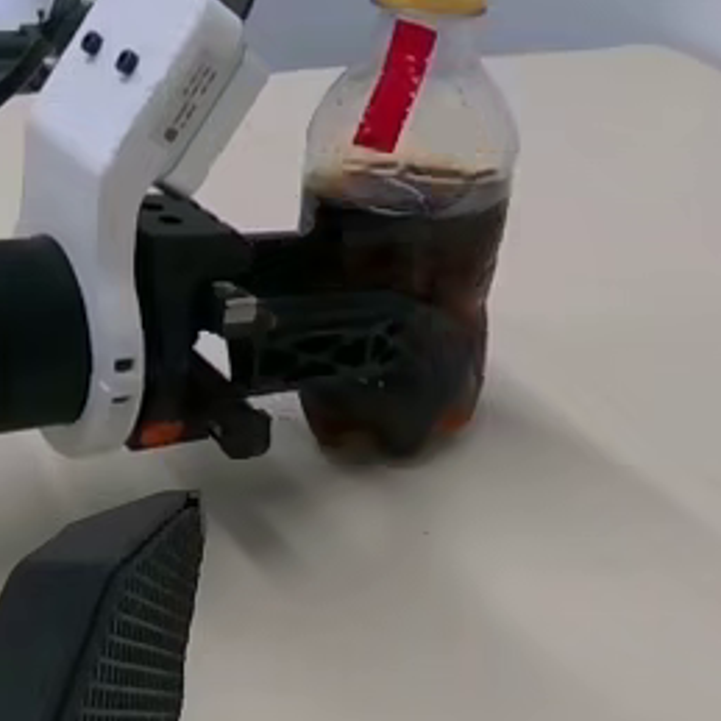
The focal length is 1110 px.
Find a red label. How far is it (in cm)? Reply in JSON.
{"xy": [416, 43], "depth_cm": 30.0}
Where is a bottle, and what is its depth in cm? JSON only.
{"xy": [416, 135], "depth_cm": 30.7}
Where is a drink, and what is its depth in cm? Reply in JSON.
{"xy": [402, 226], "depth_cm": 31.4}
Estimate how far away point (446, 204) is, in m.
0.315
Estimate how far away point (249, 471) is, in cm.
36.1
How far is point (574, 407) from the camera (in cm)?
41.7
